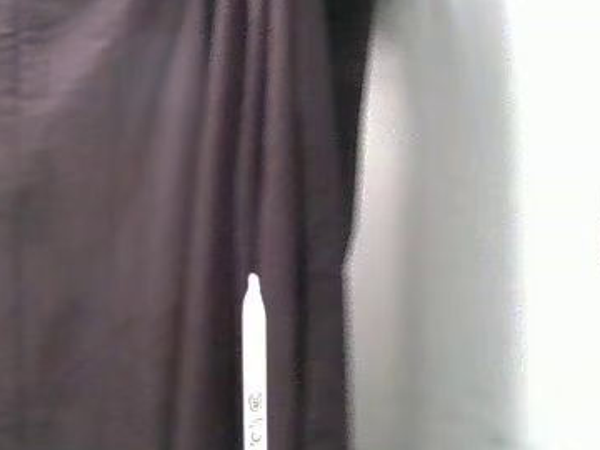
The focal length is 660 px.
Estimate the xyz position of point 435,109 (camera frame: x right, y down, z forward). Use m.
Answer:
(0.235, -0.203, 1.212)

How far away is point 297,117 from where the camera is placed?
1013 mm

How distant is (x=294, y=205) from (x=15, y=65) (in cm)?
69.1

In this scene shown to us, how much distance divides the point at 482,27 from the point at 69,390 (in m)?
0.988

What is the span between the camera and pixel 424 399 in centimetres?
122.0

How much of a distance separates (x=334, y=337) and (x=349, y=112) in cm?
42.3

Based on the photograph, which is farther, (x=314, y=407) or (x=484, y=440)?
(x=484, y=440)

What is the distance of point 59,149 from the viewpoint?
4.150 feet

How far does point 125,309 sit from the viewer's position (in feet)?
4.061

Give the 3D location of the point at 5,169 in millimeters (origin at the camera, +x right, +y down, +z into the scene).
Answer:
(-589, -114, 1261)

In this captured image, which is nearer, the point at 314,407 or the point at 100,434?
the point at 314,407

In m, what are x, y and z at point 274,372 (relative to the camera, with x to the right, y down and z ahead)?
(-0.040, 0.222, 0.978)

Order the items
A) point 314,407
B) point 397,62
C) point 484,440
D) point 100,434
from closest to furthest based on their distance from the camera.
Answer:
point 314,407 < point 484,440 < point 100,434 < point 397,62

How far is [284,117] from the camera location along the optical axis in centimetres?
101.0

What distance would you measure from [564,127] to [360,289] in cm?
65.8

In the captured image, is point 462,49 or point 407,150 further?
point 407,150

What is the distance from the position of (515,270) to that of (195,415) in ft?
1.855

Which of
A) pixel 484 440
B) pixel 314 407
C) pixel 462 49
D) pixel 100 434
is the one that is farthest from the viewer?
pixel 100 434

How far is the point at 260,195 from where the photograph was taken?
3.435 ft

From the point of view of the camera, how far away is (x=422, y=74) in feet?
4.132

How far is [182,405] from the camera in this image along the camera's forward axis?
3.675 ft

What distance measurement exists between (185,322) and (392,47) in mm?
694

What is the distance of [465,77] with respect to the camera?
44.63 inches
